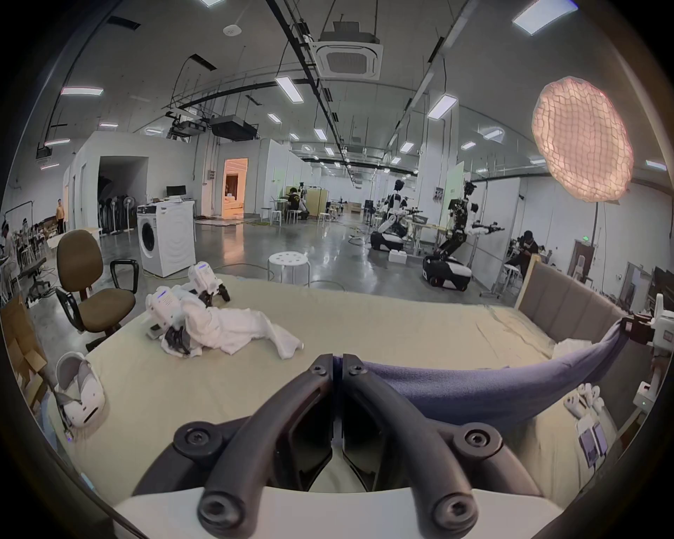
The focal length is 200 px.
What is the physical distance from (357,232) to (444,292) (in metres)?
3.601

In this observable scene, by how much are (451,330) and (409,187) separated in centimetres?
666.9

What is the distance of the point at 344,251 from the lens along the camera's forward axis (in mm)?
3701

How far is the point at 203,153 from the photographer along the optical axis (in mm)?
5147

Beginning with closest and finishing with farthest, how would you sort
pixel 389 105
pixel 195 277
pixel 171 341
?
pixel 171 341 < pixel 195 277 < pixel 389 105

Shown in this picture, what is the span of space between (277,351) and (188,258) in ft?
7.480

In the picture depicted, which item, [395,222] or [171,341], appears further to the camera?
[395,222]

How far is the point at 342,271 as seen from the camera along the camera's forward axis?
273.8 cm

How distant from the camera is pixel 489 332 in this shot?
726 mm

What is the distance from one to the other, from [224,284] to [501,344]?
4.489 ft

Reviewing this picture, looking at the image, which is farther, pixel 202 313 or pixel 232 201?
pixel 232 201

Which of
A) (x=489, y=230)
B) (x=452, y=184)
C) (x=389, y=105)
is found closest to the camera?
(x=489, y=230)

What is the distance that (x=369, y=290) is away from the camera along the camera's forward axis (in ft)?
7.413

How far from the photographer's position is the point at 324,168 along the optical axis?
6617 mm

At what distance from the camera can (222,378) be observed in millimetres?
415

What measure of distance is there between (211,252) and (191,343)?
3040 mm

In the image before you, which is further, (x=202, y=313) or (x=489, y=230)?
(x=489, y=230)

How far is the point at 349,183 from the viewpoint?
6539 mm

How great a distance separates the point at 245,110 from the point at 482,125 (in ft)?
25.999

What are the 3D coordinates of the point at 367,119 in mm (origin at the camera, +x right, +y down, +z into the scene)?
(1110, -5471, 5833)

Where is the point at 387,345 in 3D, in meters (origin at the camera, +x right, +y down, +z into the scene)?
(0.171, 0.260, 0.638)

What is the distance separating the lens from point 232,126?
458.2 centimetres

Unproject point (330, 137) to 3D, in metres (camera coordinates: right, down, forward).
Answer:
(-0.263, -5.002, 6.408)
